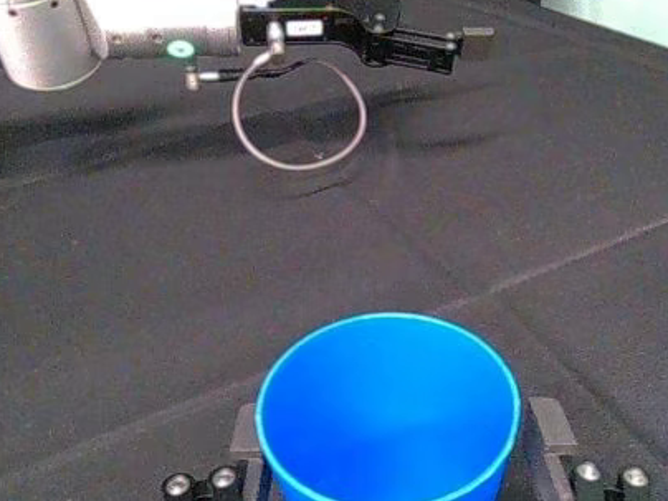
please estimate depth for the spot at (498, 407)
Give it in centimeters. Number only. 17.1
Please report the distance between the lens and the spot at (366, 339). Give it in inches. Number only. 7.3
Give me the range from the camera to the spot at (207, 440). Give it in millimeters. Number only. 260
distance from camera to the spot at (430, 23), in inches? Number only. 27.3
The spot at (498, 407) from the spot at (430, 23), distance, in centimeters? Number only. 59.9
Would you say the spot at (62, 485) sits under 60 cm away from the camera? Yes.
